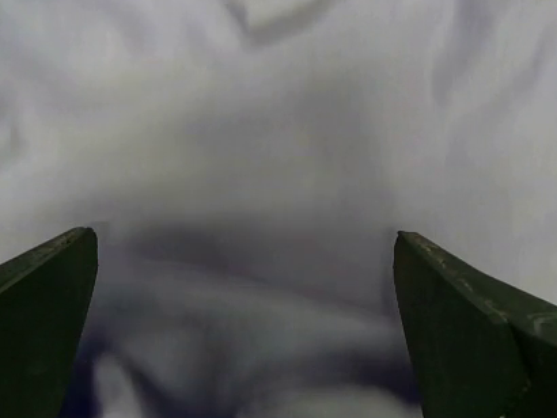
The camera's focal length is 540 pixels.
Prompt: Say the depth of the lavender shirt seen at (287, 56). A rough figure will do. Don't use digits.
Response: One hundred fifty-seven millimetres

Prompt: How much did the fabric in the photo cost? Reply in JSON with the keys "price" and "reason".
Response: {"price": null, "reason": "The photo doesn't show what the fabric cost, so I can't tell."}

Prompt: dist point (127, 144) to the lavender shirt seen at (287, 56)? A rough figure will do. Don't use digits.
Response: Fifty-six millimetres

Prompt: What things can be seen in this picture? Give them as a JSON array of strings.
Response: ["wrinkled pale greyish-purple fabric", "left dark gripper finger", "right dark gripper finger"]

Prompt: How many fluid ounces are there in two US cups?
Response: Two US cups hold 16 US fluid ounces.

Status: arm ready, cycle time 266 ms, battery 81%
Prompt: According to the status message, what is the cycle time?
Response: The cycle time is 266 ms.

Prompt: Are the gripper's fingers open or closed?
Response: The gripper is open, with a wide gap between its two fingers.

